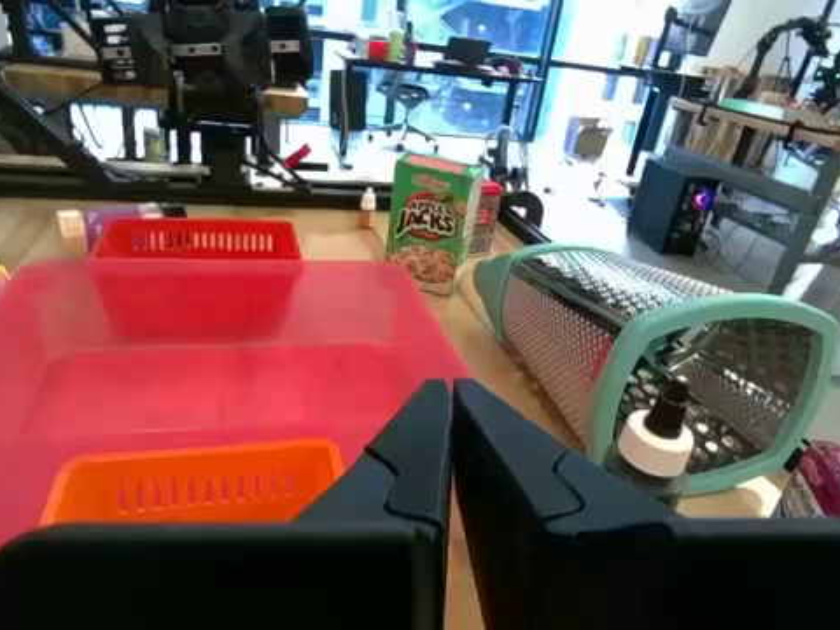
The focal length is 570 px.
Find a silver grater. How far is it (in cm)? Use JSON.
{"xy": [611, 324], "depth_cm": 31.2}
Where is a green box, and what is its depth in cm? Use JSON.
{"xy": [436, 184], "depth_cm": 51.0}
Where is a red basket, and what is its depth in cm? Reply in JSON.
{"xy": [233, 238], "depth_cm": 50.5}
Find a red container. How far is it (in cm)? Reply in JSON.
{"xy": [125, 357], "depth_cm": 39.5}
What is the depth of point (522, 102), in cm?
461.5
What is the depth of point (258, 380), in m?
0.392
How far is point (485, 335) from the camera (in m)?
0.494
